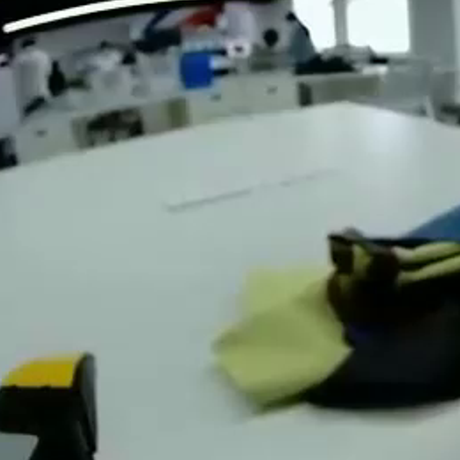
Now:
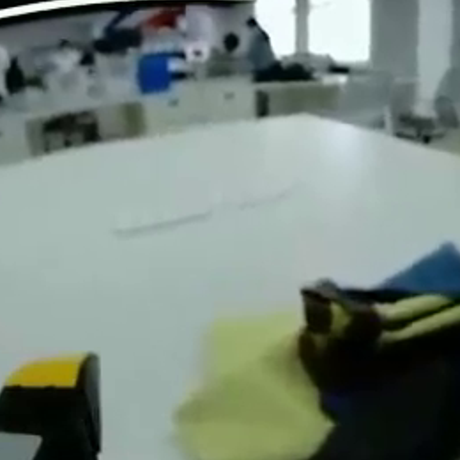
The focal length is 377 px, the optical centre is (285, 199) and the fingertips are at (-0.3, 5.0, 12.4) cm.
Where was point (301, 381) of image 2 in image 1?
[329, 318]
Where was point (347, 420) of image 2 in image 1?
[366, 347]
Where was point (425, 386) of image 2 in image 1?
[439, 322]
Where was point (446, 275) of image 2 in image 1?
out of view
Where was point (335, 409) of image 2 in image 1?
[355, 338]
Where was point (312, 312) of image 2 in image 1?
[337, 254]
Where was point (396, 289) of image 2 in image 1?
[417, 237]
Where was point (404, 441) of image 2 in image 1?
[416, 368]
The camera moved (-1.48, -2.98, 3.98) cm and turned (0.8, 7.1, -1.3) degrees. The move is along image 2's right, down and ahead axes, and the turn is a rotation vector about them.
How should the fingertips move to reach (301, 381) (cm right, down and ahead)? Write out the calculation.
Match in image 1: (329, 318)
Lens distortion: too large to triangulate
Depth ≈ 24.0 cm
Right of the camera ≈ 1.1 cm
Down from the camera ≈ 12.6 cm
Offset = (right, down, depth) - fingertips = (1.1, 12.6, 24.0) - (-0.3, 5.0, 12.4) = (1.4, 7.6, 11.6) cm
Between the fingers? no
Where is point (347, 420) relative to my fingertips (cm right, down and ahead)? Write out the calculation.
Match in image 1: (366, 347)
Lens distortion: too large to triangulate
Depth ≈ 20.0 cm
Right of the camera ≈ 3.8 cm
Down from the camera ≈ 13.5 cm
Offset = (right, down, depth) - fingertips = (3.8, 13.5, 20.0) - (-0.3, 5.0, 12.4) = (4.1, 8.5, 7.6) cm
Between the fingers? no
